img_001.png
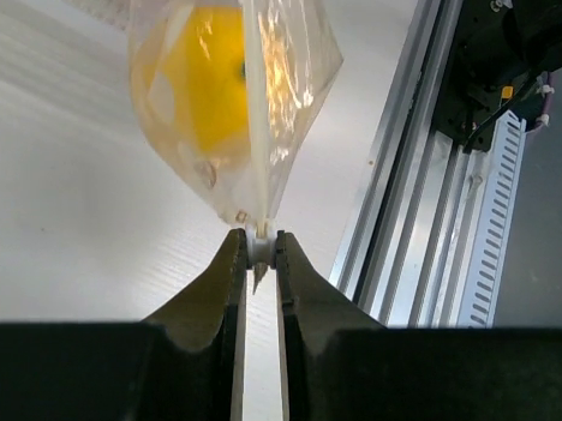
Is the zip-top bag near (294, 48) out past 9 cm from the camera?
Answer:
yes
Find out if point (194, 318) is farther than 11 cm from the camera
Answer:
no
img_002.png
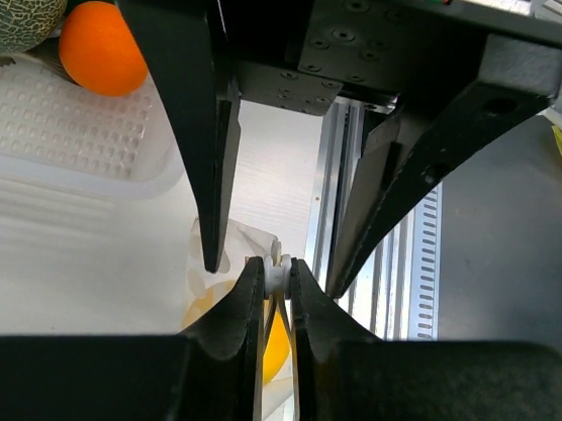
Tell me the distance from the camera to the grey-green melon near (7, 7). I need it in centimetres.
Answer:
27.8 cm, roughly.
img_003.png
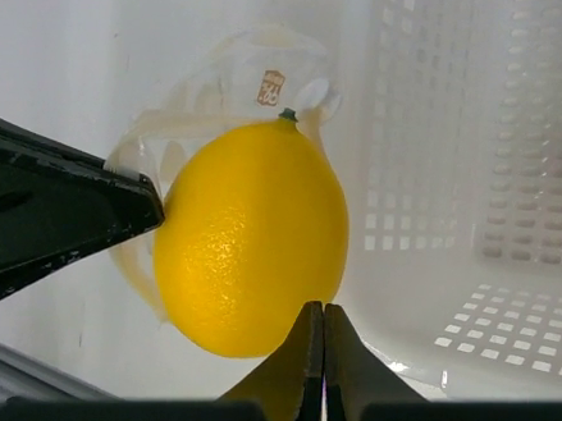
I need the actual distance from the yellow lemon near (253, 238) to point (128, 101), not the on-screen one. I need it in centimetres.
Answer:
Best guess: 36.2 cm.
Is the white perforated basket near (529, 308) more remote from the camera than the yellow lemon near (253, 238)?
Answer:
yes
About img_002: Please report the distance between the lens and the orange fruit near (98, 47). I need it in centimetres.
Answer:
Its depth is about 32.3 cm.
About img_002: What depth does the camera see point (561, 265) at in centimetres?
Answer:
Approximately 53.5 cm.
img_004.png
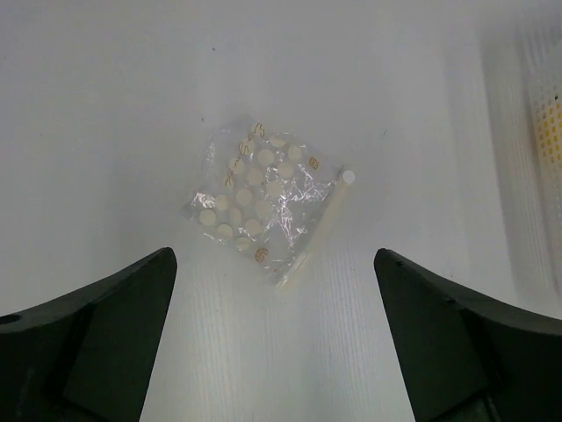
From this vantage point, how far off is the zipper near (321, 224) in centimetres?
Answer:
Around 40.0 cm.
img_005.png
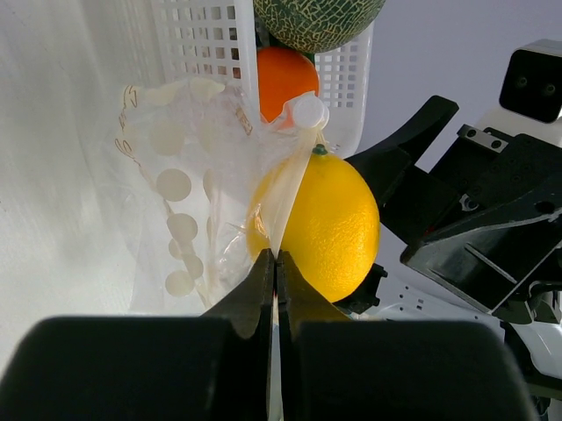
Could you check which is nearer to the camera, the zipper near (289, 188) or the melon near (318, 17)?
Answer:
Going with the zipper.
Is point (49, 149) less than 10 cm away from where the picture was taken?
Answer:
no
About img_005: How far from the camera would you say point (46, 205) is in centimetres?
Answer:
Its depth is about 20.3 cm.
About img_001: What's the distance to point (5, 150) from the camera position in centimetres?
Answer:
Point (5, 150) sits about 31.6 cm away.
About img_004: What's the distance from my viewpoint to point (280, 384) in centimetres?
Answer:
The depth is 38.0 cm.
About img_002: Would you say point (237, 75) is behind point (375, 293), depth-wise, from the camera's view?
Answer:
no
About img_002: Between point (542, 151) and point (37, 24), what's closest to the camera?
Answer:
The closer one is point (37, 24).
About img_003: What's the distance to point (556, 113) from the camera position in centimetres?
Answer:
Point (556, 113) sits about 26.2 cm away.
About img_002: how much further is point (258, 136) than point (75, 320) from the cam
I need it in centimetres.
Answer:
Just about 10.1 cm.
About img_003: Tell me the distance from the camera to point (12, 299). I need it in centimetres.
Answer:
Roughly 59.8 cm.
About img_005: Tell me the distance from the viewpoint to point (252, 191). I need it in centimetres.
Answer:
Point (252, 191) sits about 16.5 cm away.
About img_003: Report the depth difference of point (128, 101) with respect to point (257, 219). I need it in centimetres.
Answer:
Point (128, 101) is farther by 32.1 cm.
